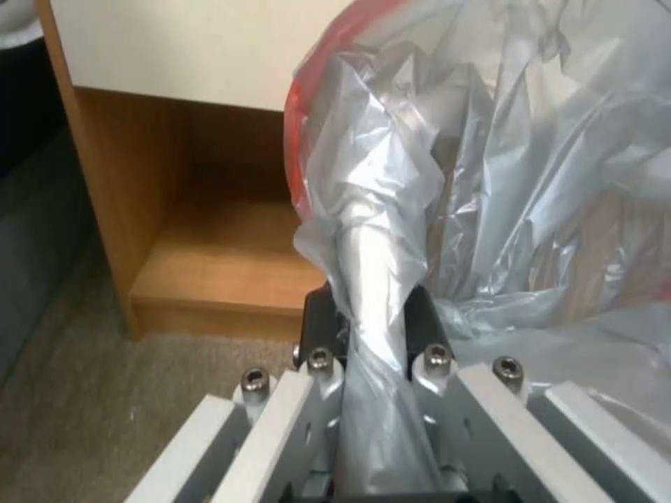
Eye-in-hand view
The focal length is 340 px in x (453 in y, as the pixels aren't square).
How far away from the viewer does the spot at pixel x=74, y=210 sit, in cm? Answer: 53.9 cm
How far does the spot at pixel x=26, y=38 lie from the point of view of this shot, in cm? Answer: 33.8 cm
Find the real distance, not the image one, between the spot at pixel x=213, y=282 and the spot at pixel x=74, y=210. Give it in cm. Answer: 25.8 cm
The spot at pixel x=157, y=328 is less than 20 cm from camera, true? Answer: no
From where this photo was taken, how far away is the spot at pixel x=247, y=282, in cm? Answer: 50.4 cm
